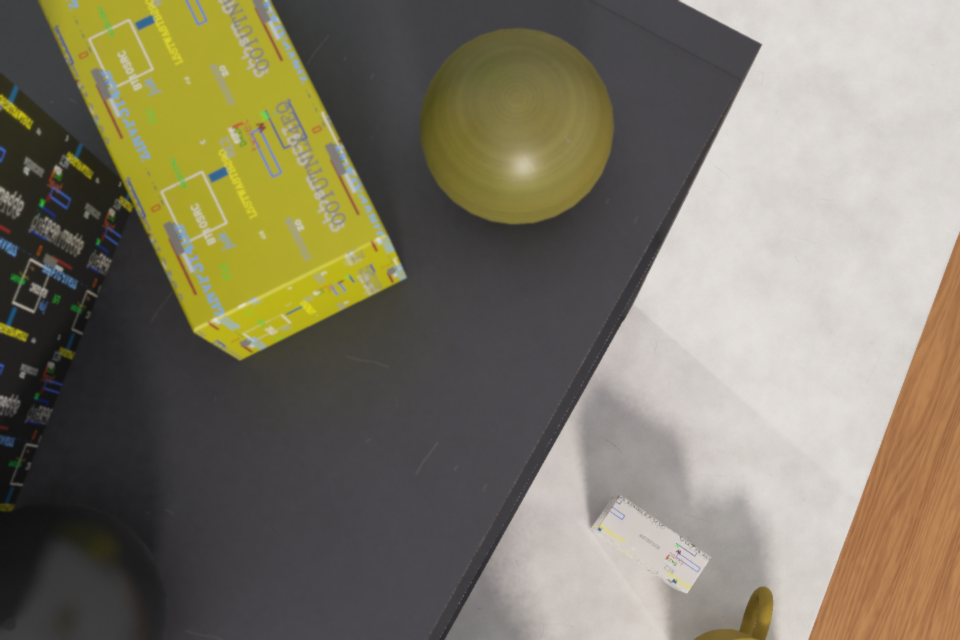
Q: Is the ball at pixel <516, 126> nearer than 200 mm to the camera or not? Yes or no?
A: no
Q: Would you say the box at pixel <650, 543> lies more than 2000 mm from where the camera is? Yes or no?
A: no
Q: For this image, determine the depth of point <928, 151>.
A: roughly 1101 mm
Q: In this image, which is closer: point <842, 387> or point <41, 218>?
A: point <41, 218>
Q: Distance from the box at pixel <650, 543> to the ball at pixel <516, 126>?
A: roughly 590 mm
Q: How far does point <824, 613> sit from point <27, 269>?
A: roughly 1644 mm
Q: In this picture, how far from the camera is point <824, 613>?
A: roughly 1899 mm
